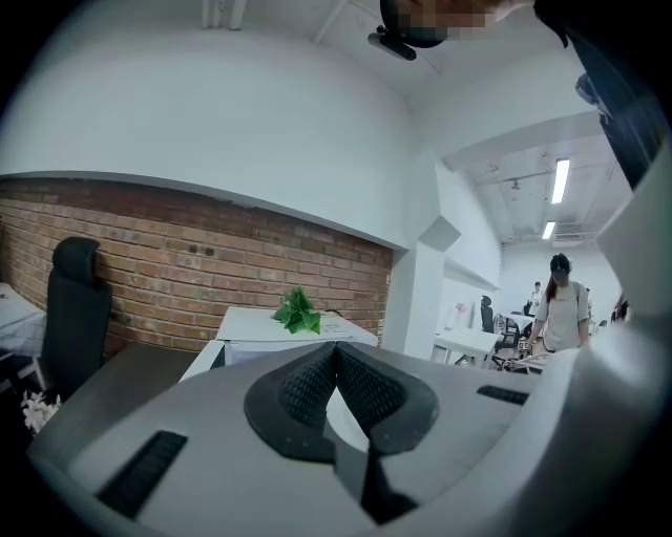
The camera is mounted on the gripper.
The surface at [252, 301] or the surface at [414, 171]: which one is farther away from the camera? the surface at [414, 171]
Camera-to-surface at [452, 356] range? ~1.69 m
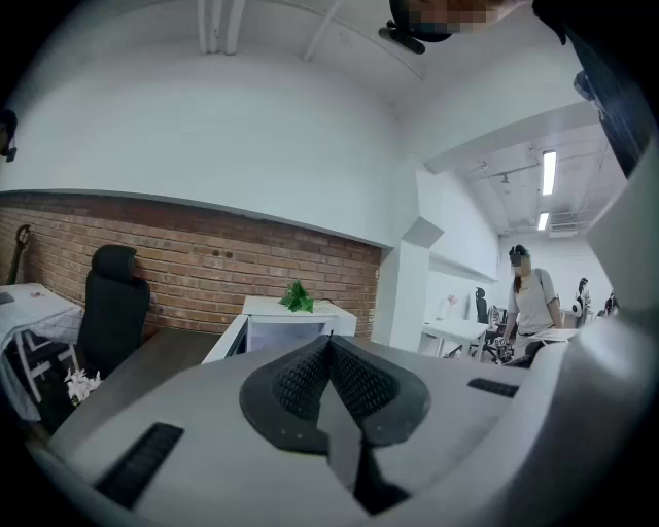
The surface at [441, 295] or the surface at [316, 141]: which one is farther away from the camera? the surface at [441, 295]
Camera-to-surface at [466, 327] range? ~1.23 m
